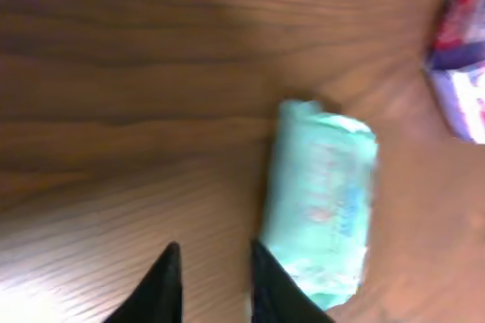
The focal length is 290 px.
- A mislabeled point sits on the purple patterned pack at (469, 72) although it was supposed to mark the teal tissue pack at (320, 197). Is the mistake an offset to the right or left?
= right
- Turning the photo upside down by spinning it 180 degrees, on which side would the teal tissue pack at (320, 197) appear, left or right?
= left
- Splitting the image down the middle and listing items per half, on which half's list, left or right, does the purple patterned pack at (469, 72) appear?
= right
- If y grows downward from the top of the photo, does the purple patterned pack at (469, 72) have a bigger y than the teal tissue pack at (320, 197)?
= no
